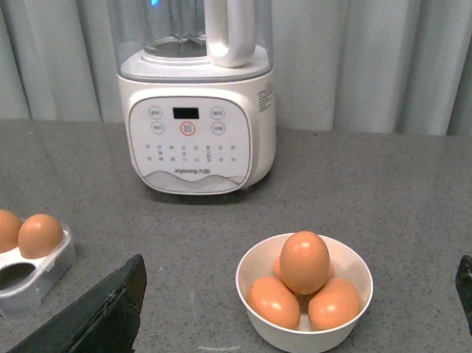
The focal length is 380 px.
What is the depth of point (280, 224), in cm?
47.0
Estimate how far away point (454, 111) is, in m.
0.72
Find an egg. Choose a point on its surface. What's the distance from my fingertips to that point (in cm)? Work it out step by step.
Where the fingertips would meet: pixel (293, 265), depth ≈ 10.0 cm
Egg: pixel (40, 234), depth ≈ 37.6 cm
Forward = object depth − fingertip depth = 37.6 − 10.0 = 27.6 cm
Right of the fingertips ≈ -23.0 cm
Down from the fingertips ≈ 3.2 cm
Distance = √(forward² + right² + down²) = √(27.6² + (-23.0)² + 3.2²) = 36.1 cm
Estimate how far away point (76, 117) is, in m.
0.76
